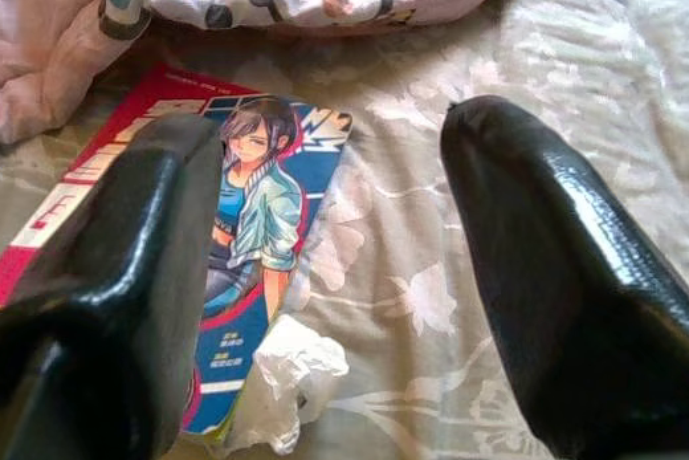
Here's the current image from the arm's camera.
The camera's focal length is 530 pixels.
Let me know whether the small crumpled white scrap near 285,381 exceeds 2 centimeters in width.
yes
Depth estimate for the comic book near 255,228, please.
29 centimeters
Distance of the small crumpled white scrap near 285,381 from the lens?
22 centimeters
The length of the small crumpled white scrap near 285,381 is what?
5 centimeters
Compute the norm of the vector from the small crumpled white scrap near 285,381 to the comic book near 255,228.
10 centimeters
